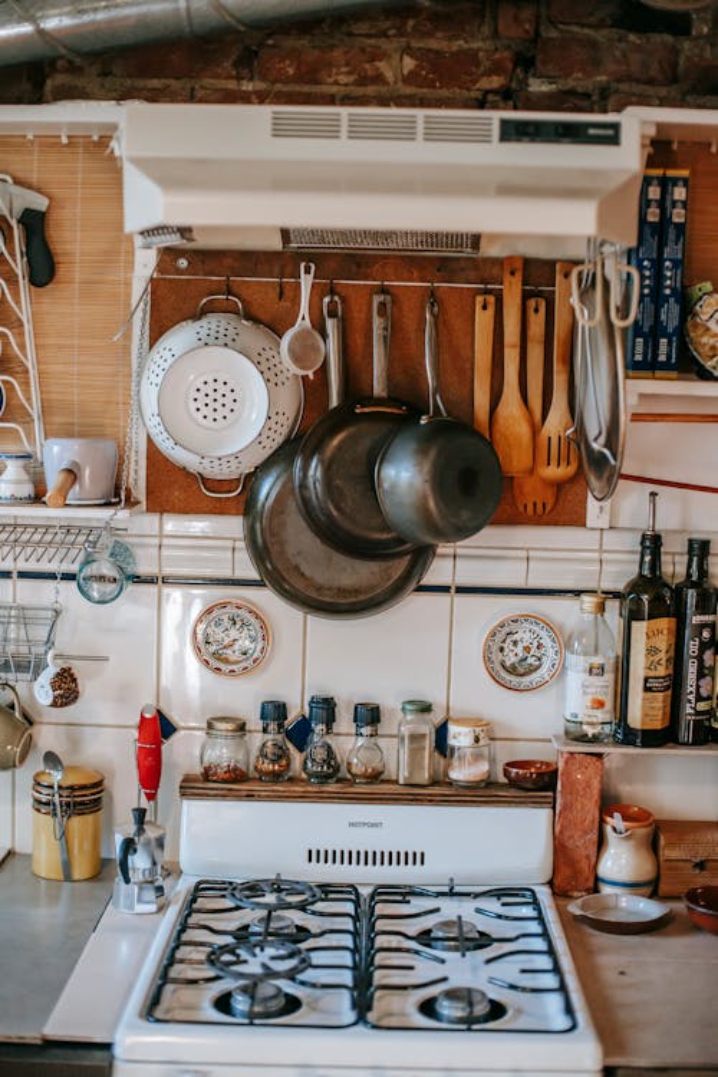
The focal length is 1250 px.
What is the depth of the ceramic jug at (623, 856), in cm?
215.0
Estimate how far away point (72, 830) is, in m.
2.178
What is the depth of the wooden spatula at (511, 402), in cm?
216.0
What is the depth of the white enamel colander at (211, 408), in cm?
211.1
